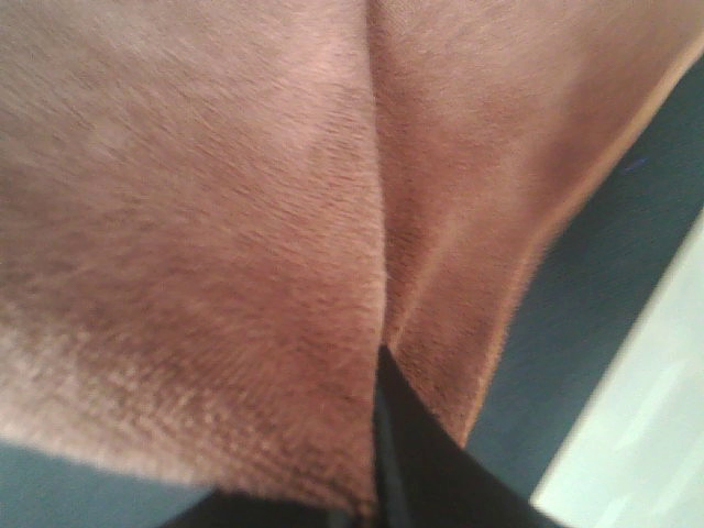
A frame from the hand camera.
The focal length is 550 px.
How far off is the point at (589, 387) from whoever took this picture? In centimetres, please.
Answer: 25.2 centimetres
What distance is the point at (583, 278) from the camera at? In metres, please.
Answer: 0.241 metres
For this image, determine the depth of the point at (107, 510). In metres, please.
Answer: 0.273 metres
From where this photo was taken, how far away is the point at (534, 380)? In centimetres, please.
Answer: 25.1 centimetres
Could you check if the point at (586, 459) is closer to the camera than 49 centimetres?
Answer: yes
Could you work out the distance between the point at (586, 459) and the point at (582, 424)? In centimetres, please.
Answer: 1.9 centimetres
